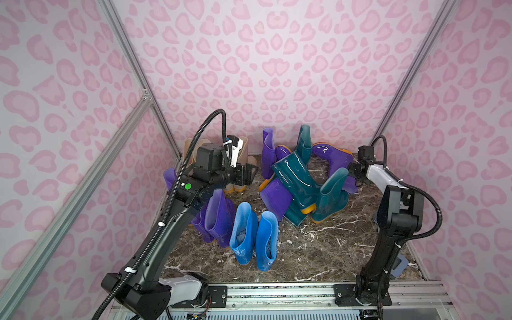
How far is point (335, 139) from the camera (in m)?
1.200
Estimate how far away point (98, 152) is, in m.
0.691
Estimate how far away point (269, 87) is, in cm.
95.8
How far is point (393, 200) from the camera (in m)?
0.549
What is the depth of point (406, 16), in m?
0.748
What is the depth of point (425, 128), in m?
0.848
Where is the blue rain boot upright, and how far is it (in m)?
(242, 241), 0.616 m
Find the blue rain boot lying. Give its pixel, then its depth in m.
(268, 228), 0.666 m
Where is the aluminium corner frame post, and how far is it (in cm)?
(61, 223), 52.4 cm
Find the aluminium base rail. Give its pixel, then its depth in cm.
(434, 295), 76.6 cm
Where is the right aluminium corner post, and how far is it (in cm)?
(435, 28), 74.7 cm
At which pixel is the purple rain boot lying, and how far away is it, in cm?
(271, 155), 90.7 cm
